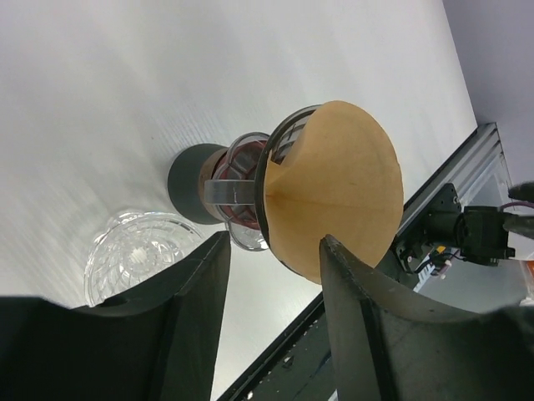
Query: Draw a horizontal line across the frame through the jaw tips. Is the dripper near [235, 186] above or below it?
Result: above
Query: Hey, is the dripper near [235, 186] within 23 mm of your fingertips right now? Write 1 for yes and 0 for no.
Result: 0
